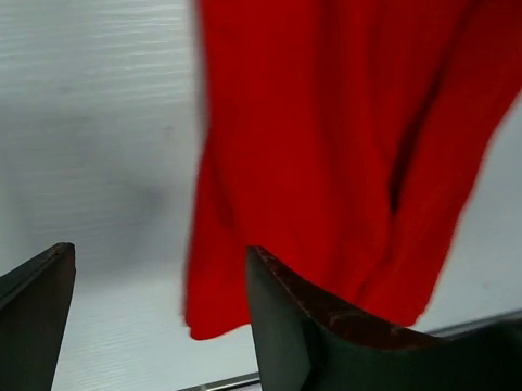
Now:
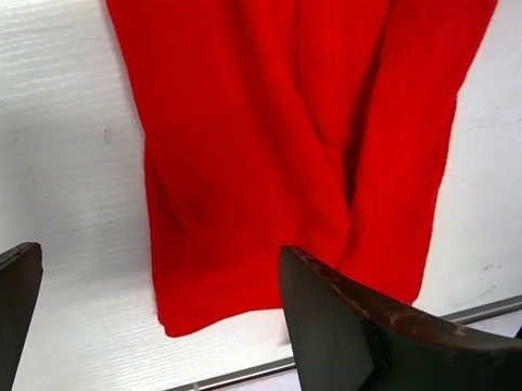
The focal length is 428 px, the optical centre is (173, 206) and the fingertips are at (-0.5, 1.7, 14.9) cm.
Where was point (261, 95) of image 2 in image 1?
[329, 105]
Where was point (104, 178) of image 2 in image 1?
[157, 176]
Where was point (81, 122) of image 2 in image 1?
[145, 116]
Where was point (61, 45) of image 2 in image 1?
[141, 33]
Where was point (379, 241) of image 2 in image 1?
[406, 256]
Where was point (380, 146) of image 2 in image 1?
[429, 165]
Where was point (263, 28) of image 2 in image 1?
[348, 42]
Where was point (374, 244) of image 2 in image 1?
[403, 259]
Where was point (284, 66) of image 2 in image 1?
[361, 81]
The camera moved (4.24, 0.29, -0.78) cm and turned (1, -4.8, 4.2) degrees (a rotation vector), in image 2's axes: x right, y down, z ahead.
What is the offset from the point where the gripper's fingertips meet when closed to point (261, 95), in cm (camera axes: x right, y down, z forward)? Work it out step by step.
Match in image 1: (329, 105)
Lens distortion: small
Corrected for the turn = (329, 105) rotated by (-1, 4.8, -4.2) degrees = (362, 97)
Shift in x = 362 - 261 = 101 px
Pixels from centre = 362 - 173 = 189 px
Depth = (focal length * move right - pixels from centre * move ahead) / shift = (428 * 4.24 - 189 * (-0.78)) / 101 = (1814.72 - (-147.42)) / 101 = 1962.14 / 101 = 19.4 cm
Right of the camera = (x - centre x) * depth / focal length = (261 - 173) * 19.4 / 428 = 4.0 cm
Down from the camera = (y - centre y) * depth / focal length = (95 - 206) * 19.4 / 428 = -5.0 cm
Offset = (right, down, depth) - fingertips = (4.0, -5.0, 19.4) - (-0.5, 1.7, 14.9) = (4.5, -6.7, 4.5) cm
Between the fingers? no
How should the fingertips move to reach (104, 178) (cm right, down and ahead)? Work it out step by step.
Match in image 1: (157, 176)
Lens distortion: small
Corrected for the turn = (157, 176) rotated by (-1, 4.8, -4.2) degrees = (191, 183)
Shift in x = 191 - 104 = 87 px
Pixels from centre = 191 - 173 = 18 px
Depth = (focal length * move right - pixels from centre * move ahead) / shift = (428 * 4.24 - 18 * (-0.78)) / 87 = (1814.72 - (-14.04)) / 87 = 1828.76 / 87 = 21.0 cm
Right of the camera = (x - centre x) * depth / focal length = (104 - 173) * 21.0 / 428 = -3.4 cm
Down from the camera = (y - centre y) * depth / focal length = (178 - 206) * 21.0 / 428 = -1.4 cm
Offset = (right, down, depth) - fingertips = (-3.4, -1.4, 21.0) - (-0.5, 1.7, 14.9) = (-2.9, -3.1, 6.1) cm
Between the fingers? no
